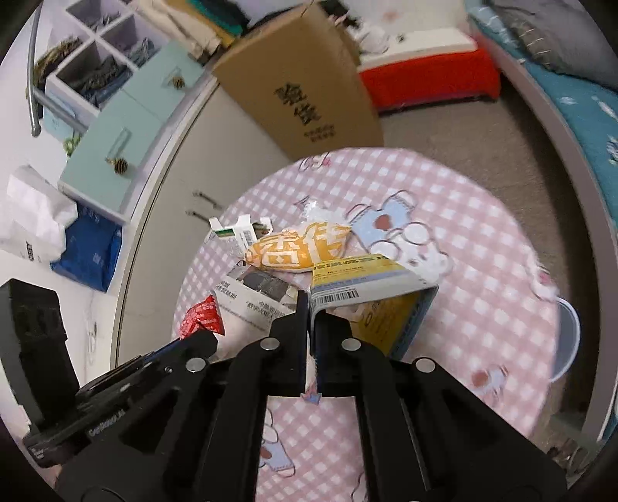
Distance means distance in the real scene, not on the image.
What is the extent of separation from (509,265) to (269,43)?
33.62 inches

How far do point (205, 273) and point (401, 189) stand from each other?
33.6 cm

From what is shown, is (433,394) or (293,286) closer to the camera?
(433,394)

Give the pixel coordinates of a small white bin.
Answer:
[568,340]

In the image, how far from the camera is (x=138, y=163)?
59.9cm

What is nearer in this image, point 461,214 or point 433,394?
point 433,394

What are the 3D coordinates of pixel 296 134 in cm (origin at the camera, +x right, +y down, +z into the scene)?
(-6.7, -47.4, 101.9)

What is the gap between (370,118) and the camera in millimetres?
931

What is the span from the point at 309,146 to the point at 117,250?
927 mm

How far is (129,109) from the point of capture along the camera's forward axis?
536 mm

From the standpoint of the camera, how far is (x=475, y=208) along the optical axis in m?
0.21

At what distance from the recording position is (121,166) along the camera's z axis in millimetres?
522

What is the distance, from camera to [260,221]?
0.35 meters

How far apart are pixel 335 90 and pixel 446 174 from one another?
2.442 feet

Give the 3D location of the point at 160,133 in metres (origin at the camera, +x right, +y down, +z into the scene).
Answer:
(-0.539, -0.376, 0.675)

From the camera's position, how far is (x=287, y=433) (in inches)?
8.18

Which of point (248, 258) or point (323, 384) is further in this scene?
point (248, 258)

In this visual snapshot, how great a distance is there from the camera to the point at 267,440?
0.21 m
